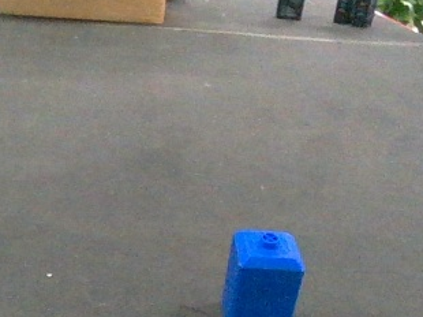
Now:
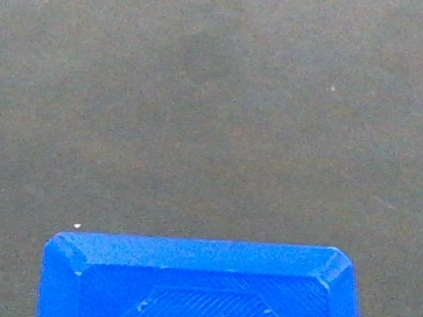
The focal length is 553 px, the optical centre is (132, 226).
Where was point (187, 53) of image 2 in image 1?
[146, 161]
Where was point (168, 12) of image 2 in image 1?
[133, 133]
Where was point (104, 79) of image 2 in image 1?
[78, 177]
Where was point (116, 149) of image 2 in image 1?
[84, 224]
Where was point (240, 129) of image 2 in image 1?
[186, 212]
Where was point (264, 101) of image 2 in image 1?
[206, 195]
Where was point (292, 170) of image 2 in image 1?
[226, 240]
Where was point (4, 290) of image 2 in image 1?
out of view
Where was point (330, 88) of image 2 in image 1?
[260, 187]
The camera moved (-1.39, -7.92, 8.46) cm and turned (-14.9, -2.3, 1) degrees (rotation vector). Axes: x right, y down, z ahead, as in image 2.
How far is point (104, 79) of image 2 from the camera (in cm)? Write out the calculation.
Same point in image 1: (78, 177)
Lens distortion: small
With the camera's turn undone = (78, 177) rotated by (14.9, 2.3, -1) degrees = (96, 26)
Parallax in y = 26 − 79 = -53 px
Pixels from centre = 26 − 226 = -200 px
Depth = (focal length × move down − pixels from centre × move ahead) ÷ parallax = (553 × (-7.92) − (-200) × 8.46) ÷ (-53) = (-4379.76 − (-1692)) ÷ (-53) = -2687.76 ÷ (-53) = 50.7 cm
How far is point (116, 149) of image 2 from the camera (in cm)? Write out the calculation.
Same point in image 1: (84, 224)
Lens distortion: small
With the camera's turn undone = (84, 224) rotated by (14.9, 2.3, -1) degrees = (104, 78)
Parallax in y = 78 − 149 = -71 px
Pixels from centre = 78 − 226 = -148 px
Depth = (focal length × move down − pixels from centre × move ahead) ÷ parallax = (553 × (-7.92) − (-148) × 8.46) ÷ (-71) = (-4379.76 − (-1252.08)) ÷ (-71) = -3127.68 ÷ (-71) = 44.1 cm
